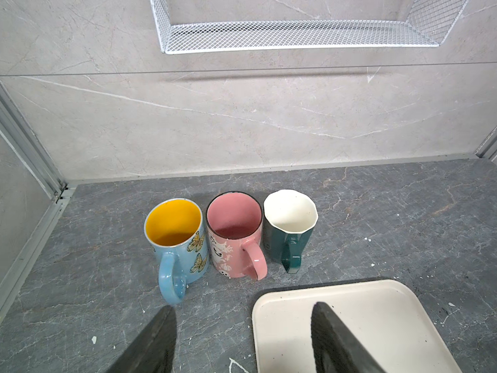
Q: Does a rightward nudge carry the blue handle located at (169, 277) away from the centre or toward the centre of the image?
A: toward the centre
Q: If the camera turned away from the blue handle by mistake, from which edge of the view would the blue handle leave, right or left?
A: left
